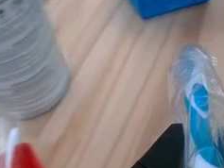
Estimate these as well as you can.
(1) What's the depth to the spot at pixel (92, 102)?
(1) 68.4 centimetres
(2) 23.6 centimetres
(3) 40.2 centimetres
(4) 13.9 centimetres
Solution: 3
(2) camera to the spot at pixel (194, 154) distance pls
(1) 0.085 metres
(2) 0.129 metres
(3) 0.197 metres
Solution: 1
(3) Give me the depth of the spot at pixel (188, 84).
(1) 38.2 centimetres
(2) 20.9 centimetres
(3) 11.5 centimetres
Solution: 3
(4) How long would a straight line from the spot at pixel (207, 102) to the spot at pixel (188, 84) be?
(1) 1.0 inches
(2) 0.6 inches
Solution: 2
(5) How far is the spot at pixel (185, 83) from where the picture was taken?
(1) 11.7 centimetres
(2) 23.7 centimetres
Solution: 1
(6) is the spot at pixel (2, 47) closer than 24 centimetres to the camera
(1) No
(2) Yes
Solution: 1
